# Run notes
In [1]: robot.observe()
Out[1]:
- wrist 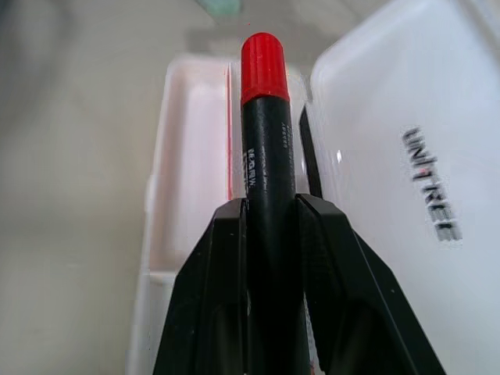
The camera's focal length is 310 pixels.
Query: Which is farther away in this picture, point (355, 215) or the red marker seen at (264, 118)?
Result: point (355, 215)
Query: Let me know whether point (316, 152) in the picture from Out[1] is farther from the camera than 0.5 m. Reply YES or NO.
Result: NO
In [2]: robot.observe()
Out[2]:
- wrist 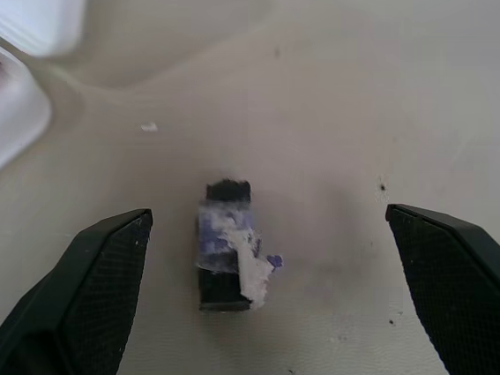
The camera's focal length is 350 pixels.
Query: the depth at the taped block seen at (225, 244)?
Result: 0.103 m
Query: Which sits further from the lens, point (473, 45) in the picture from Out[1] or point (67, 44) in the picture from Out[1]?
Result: point (67, 44) in the picture from Out[1]
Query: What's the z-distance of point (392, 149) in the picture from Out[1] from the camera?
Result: 0.162 m
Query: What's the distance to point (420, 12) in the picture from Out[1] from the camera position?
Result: 0.170 m
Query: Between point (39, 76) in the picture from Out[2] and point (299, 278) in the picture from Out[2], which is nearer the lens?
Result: point (299, 278) in the picture from Out[2]
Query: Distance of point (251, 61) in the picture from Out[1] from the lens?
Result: 0.109 m
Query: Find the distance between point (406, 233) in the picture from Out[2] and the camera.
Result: 0.093 m
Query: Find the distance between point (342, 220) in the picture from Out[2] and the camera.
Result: 0.120 m
